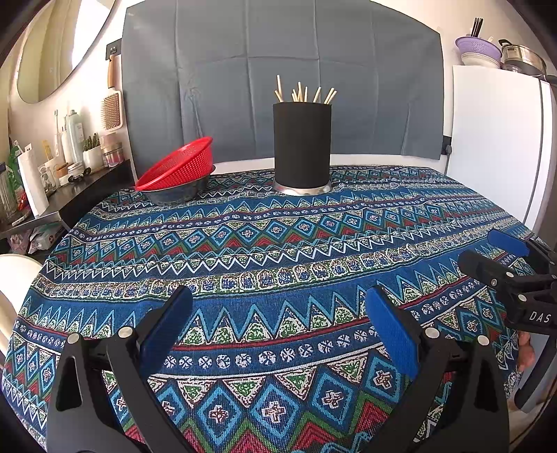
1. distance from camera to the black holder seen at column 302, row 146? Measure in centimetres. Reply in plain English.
Seen from the camera, the black holder seen at column 302, row 146 lies at a depth of 34.0 centimetres.
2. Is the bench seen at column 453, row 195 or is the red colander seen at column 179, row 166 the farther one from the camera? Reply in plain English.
Between the red colander seen at column 179, row 166 and the bench seen at column 453, row 195, the one that lies farther from the camera is the bench.
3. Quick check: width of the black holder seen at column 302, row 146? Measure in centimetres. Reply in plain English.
The width of the black holder seen at column 302, row 146 is 10.0 centimetres.
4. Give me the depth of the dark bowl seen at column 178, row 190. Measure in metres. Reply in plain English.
The range from the camera to the dark bowl seen at column 178, row 190 is 0.337 metres.
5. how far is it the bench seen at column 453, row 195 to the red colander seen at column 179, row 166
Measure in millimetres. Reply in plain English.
The red colander seen at column 179, row 166 lies at a distance from the bench seen at column 453, row 195 of about 585 millimetres.
